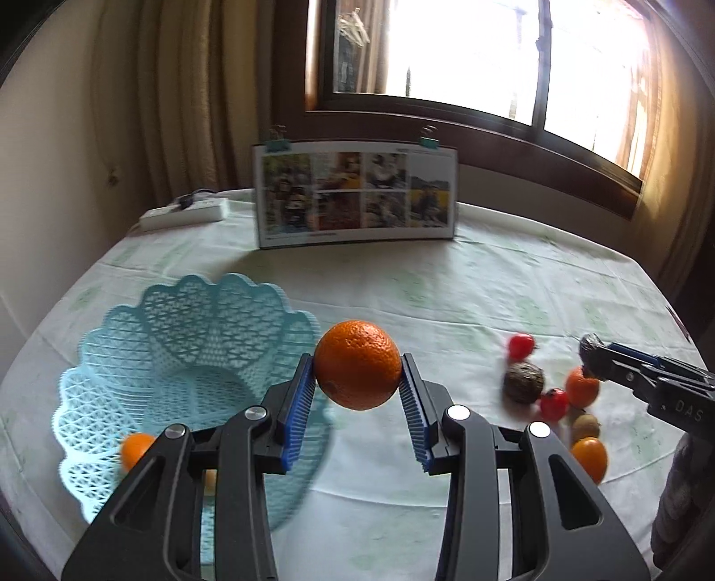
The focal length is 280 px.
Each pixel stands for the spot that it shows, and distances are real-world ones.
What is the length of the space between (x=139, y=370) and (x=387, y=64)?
1011 millimetres

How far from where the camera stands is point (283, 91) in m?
0.620

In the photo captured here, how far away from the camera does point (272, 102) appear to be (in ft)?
2.112

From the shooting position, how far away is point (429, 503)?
13.3 centimetres

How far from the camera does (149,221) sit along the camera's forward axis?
0.405 meters

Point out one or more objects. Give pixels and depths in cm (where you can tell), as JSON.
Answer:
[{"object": "small orange fruit", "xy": [133, 449]}, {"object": "basket", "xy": [187, 339], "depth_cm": 20.8}, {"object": "desk", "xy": [469, 286], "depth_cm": 31.2}, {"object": "loose fruits", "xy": [523, 381], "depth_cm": 18.4}]

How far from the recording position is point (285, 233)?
1.168ft

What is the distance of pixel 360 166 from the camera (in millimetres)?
342

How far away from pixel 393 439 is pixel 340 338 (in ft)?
0.355

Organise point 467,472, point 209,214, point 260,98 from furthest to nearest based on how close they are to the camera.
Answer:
point 260,98
point 209,214
point 467,472

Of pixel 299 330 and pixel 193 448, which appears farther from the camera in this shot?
pixel 299 330

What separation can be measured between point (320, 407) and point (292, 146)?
31.4 cm

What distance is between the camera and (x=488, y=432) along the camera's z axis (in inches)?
2.53

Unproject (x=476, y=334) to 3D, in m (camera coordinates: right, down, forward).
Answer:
(0.119, 0.041, 0.250)

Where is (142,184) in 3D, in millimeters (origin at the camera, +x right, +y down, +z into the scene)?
(-662, -338, 616)

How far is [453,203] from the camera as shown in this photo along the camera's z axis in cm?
38.5

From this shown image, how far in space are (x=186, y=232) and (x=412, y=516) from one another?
48.6cm

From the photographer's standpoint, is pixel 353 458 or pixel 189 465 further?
pixel 353 458
